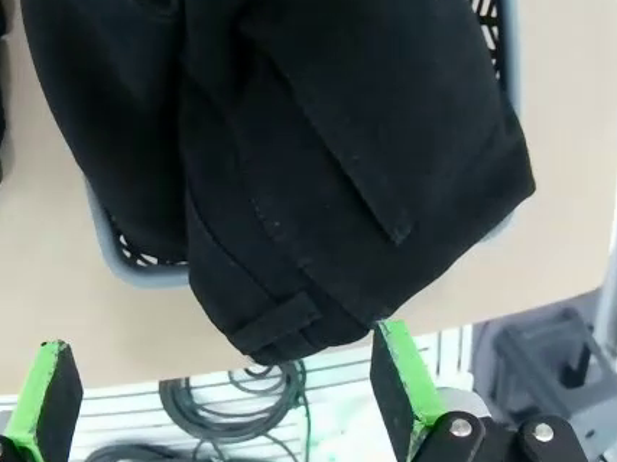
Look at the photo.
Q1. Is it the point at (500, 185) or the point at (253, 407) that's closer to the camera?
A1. The point at (500, 185)

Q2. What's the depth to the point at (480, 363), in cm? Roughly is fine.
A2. 167 cm

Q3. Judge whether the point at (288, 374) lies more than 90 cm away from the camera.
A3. No

